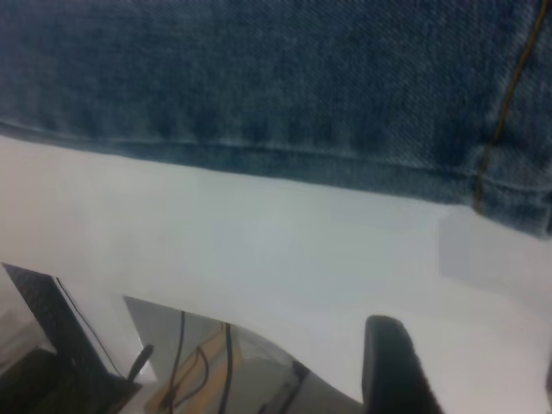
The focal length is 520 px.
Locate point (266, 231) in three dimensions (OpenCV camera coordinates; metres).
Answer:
(-0.002, 0.007, 0.178)

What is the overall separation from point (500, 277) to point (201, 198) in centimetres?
9.9

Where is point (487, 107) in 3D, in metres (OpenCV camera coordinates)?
(0.048, -0.023, 0.117)

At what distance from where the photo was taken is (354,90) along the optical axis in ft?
0.431

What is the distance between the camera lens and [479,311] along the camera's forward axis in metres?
0.150

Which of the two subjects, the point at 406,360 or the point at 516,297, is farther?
the point at 516,297

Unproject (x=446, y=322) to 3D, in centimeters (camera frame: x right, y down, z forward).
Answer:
(5.2, 3.3, 15.8)

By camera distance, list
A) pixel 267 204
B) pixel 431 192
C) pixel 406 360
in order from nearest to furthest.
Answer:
pixel 406 360
pixel 431 192
pixel 267 204

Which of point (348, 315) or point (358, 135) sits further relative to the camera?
point (348, 315)

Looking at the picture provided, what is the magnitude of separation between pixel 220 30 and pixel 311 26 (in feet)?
0.089

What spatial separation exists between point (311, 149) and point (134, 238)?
0.103m

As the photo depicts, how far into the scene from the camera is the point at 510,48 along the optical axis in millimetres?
109

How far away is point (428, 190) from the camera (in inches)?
5.25

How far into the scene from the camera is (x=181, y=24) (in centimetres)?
14.6

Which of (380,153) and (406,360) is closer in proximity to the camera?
(406,360)

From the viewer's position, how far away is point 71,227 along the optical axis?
0.238 meters

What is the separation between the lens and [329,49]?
13.0 cm

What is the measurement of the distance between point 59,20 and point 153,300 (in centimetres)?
12.2

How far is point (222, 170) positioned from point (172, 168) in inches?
1.00

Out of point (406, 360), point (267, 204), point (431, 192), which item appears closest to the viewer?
point (406, 360)

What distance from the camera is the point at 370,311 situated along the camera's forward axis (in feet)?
0.563

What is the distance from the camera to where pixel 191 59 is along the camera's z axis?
0.151m

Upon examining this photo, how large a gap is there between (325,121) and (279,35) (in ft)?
0.081
